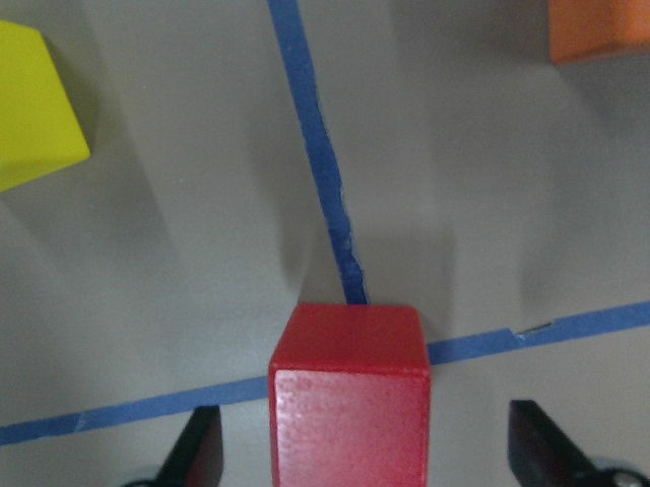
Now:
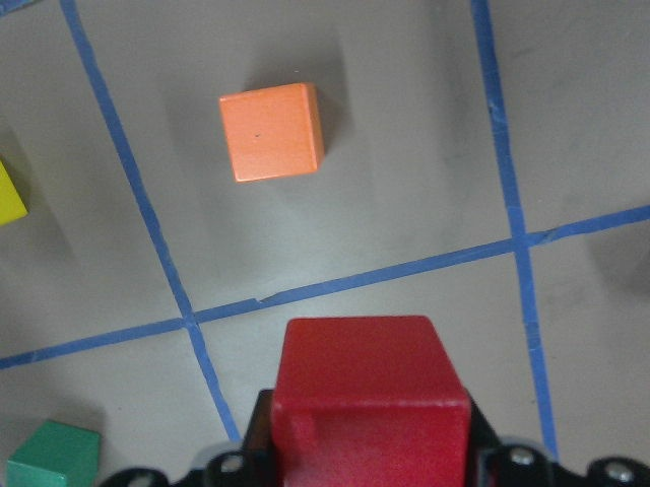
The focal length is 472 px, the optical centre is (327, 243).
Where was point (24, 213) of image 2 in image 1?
[85, 155]
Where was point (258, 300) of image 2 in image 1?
[516, 333]
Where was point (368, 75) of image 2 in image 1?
out of view
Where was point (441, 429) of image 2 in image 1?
moved
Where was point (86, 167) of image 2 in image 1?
[212, 64]
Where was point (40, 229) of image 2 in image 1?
[110, 188]
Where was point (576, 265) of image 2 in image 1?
out of view
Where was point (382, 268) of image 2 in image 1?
out of view
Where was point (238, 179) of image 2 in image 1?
[636, 27]
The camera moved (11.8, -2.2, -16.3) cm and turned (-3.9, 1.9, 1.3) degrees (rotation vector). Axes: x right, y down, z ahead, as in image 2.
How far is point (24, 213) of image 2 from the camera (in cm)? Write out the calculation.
Same point in image 1: (85, 155)
Lens distortion: small
Without the rotation = (85, 155) rotated by (3.9, -1.9, -1.3) degrees = (59, 125)
Shift in y = 125 − 213 = -88 px
Pixels from centre = 125 − 243 = -118 px
Depth = (focal length × move down − pixels from centre × move ahead) / shift = (472 × (-2.2) − (-118) × (-16.3)) / (-88) = (-1038.4 − 1923.4) / (-88) = -2961.8 / (-88) = 33.7 cm
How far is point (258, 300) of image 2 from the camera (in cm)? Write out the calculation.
Same point in image 1: (516, 333)
Lens distortion: small
Without the rotation = (516, 333) rotated by (3.9, -1.9, -1.3) degrees = (498, 295)
Shift in x = 498 − 258 = 240 px
Pixels from centre = 498 − 327 = 171 px
Depth = (focal length × move right − pixels from centre × move ahead) / shift = (472 × 11.8 − 171 × (-16.3)) / 240 = (5569.6 − (-2787.3)) / 240 = 8356.9 / 240 = 34.8 cm
